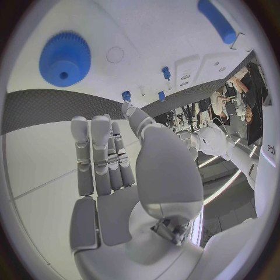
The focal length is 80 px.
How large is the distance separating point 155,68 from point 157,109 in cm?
37.3

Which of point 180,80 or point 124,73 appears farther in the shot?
point 180,80

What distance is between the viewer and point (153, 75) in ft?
0.474

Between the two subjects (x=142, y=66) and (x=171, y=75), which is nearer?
(x=142, y=66)

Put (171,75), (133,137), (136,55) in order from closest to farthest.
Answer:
(136,55) < (171,75) < (133,137)

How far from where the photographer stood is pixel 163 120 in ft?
6.586

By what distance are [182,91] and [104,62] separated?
30.9 centimetres

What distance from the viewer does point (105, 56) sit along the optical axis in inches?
2.91

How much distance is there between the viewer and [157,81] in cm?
17.0

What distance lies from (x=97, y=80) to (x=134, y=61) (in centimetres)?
6.8

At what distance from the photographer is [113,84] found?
0.458 ft

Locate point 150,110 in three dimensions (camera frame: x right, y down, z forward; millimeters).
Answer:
(81, -144, 463)

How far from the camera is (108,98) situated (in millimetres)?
182

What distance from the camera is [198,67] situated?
119mm

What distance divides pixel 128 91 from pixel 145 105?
0.575 ft

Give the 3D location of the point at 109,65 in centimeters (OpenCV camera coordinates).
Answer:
(-4.0, -8.6, 9.1)

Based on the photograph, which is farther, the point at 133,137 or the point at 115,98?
the point at 133,137

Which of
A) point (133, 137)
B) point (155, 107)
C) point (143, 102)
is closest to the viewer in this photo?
point (143, 102)

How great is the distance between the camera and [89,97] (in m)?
0.152

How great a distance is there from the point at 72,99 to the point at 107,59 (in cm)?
11.0

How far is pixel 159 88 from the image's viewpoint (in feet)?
0.695

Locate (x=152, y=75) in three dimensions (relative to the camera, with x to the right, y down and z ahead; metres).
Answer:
(0.032, -0.109, 0.144)

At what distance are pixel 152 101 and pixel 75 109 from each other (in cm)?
27.4
